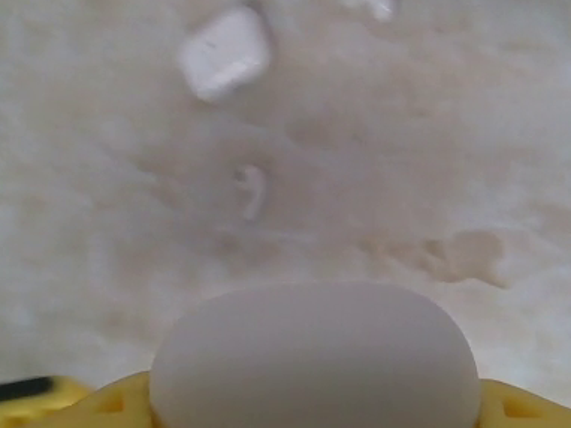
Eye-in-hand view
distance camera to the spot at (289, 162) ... 35 cm
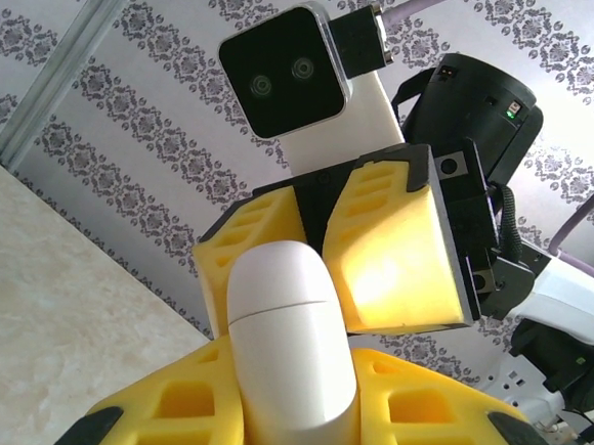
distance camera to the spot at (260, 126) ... 17 cm
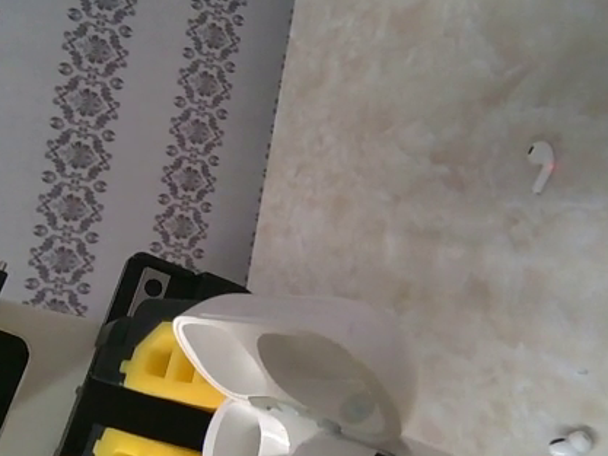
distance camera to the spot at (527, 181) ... 39 cm
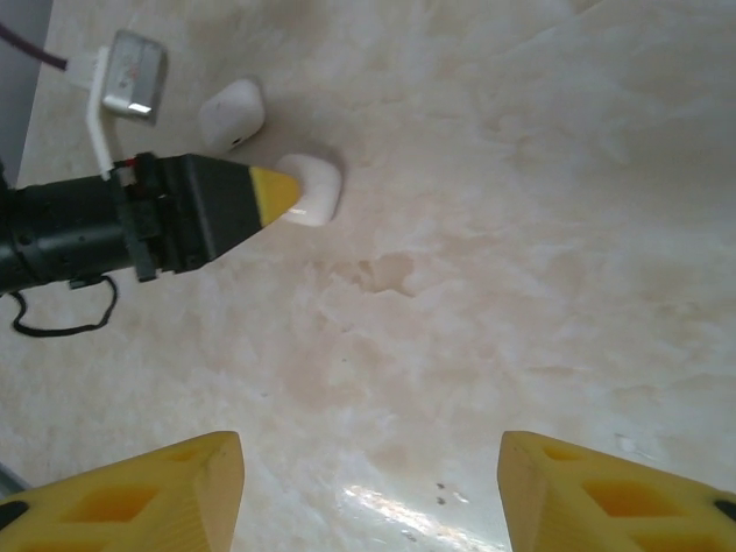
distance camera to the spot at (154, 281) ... 40 cm
